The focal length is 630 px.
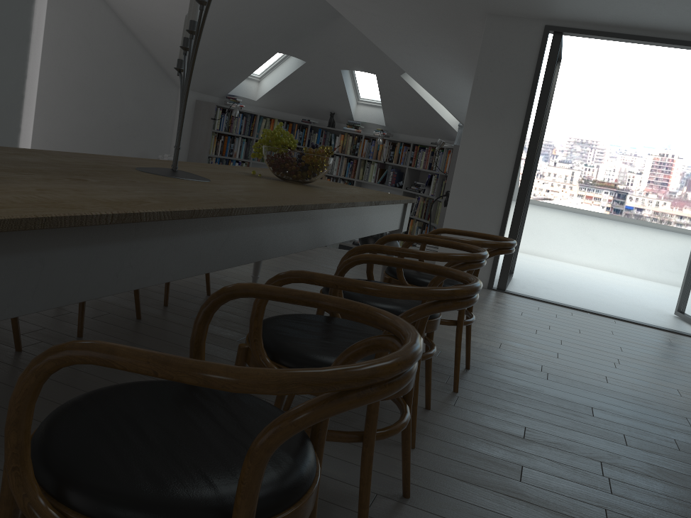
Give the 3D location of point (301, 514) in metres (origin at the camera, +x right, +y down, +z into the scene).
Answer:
(-0.07, 0.40, 0.99)

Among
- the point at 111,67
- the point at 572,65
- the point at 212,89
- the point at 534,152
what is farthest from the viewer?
the point at 572,65

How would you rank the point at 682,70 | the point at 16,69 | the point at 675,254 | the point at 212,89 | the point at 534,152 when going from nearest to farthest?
the point at 534,152, the point at 16,69, the point at 675,254, the point at 212,89, the point at 682,70

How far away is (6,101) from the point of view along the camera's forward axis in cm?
699

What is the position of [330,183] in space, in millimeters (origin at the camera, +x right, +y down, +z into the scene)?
(-90, -446, 3697)

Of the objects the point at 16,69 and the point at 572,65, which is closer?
the point at 16,69

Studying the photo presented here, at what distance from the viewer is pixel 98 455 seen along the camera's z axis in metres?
0.93

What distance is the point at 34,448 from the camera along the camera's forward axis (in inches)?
37.9

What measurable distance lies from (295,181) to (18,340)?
1.36m

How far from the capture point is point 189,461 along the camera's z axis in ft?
3.16

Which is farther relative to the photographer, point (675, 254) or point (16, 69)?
point (675, 254)

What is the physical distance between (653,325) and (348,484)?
444 cm

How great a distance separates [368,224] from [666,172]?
64.6 ft

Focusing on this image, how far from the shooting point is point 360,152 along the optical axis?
10542 millimetres

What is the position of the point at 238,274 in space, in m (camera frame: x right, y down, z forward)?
(-0.76, 0.11, 4.51)

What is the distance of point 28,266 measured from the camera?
1090 millimetres

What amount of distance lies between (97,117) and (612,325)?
633 centimetres

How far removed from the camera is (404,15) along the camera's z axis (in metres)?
6.00

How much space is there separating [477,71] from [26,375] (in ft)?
17.9

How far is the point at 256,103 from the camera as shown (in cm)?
1036

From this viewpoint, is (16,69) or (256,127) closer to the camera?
(16,69)

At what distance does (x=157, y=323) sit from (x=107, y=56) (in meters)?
5.75

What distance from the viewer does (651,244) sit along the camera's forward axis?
8.95 m
